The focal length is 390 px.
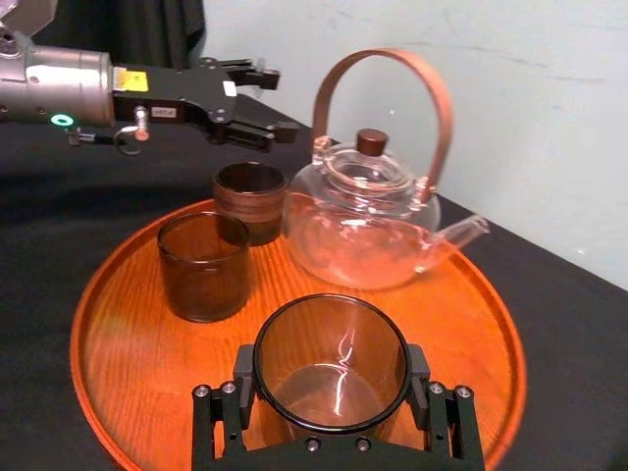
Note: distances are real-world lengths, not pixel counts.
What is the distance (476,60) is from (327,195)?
0.271 m

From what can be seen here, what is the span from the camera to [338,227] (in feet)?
1.021

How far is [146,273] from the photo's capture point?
0.328 meters

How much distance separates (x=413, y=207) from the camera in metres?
0.310

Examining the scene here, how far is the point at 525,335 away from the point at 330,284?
6.58 inches

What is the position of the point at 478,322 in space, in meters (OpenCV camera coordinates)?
(0.133, 0.067, 0.317)

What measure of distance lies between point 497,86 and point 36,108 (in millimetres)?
442

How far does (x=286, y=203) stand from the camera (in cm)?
34.6

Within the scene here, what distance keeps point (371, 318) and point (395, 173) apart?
0.171m

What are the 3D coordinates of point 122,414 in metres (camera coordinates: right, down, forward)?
(-0.114, 0.101, 0.224)

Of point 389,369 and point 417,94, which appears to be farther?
point 417,94

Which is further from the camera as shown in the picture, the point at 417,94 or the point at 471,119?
the point at 417,94

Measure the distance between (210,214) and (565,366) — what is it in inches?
11.84

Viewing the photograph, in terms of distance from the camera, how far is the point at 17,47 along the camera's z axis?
0.268m

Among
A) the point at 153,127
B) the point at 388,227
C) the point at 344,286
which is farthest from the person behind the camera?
the point at 153,127

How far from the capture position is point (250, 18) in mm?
741

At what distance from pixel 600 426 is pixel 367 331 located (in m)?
0.193

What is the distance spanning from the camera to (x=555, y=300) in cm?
35.7

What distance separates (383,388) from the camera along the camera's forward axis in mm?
184

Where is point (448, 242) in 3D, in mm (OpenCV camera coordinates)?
(106, 1, 309)

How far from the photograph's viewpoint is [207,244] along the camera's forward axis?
326mm

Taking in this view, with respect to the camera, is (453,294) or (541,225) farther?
(541,225)

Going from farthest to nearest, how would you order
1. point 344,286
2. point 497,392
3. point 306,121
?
point 306,121, point 344,286, point 497,392
